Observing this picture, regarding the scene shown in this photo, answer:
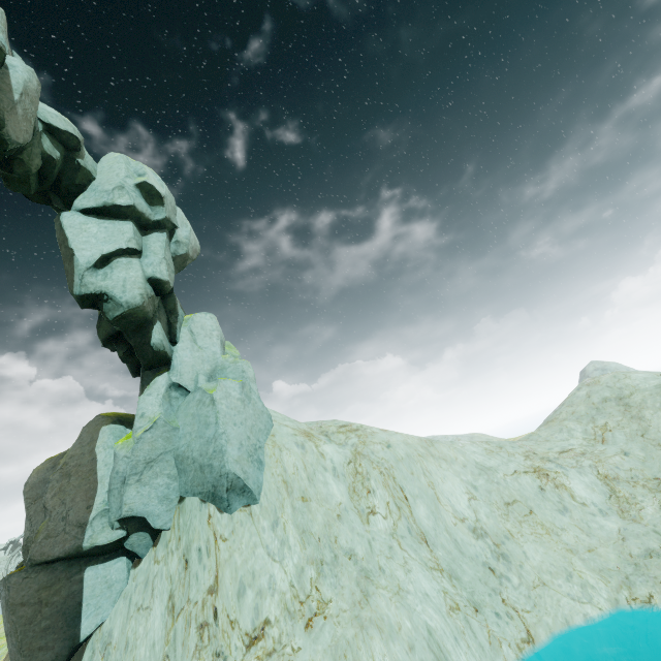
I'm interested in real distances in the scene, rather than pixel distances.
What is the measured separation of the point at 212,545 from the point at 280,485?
12.1 ft

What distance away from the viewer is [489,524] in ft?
50.3

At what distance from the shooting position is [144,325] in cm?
1738

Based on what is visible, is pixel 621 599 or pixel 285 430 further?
pixel 285 430

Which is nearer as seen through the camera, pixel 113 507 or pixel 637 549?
pixel 637 549

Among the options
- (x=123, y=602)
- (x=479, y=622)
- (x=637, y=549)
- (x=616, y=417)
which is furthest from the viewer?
(x=616, y=417)

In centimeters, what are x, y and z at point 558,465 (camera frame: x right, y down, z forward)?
(1174, 695, 1703)

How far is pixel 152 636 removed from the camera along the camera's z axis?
1334cm

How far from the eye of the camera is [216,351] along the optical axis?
20.3 metres

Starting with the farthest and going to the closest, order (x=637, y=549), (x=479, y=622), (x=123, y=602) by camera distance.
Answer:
(x=123, y=602), (x=637, y=549), (x=479, y=622)

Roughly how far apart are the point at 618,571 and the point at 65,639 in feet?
73.8

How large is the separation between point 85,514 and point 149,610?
200 inches

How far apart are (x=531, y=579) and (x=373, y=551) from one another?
6311 millimetres

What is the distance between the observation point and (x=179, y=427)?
55.3 ft

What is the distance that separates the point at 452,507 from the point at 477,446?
496cm

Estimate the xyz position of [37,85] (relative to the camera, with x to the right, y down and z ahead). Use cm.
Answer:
(-1132, -949, 1278)

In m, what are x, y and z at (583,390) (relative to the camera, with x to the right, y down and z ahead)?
(16.33, 3.91, 21.38)

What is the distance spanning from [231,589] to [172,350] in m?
11.8

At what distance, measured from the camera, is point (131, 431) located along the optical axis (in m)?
17.7

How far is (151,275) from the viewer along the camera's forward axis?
55.7 feet

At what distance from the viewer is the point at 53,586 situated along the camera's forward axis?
14.6 metres

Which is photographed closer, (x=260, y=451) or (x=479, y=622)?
(x=479, y=622)

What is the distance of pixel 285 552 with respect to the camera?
14250 millimetres
